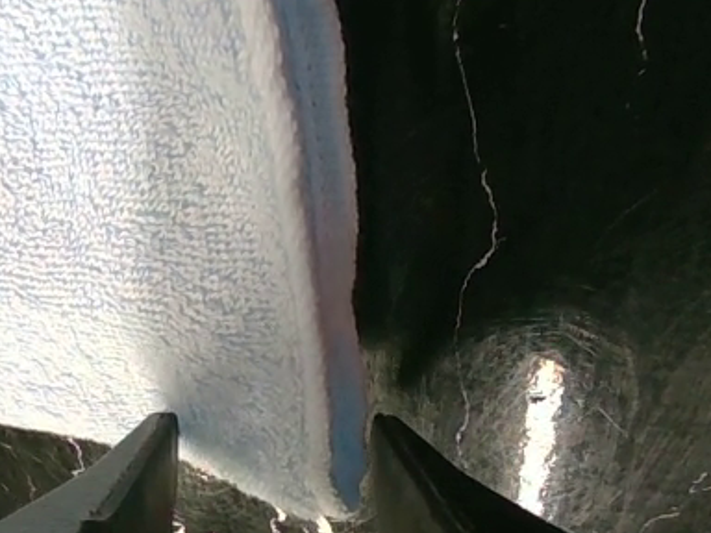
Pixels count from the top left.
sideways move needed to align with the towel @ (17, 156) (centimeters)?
Left: 4.2 cm
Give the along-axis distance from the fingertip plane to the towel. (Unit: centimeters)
Roughly 1.9 cm
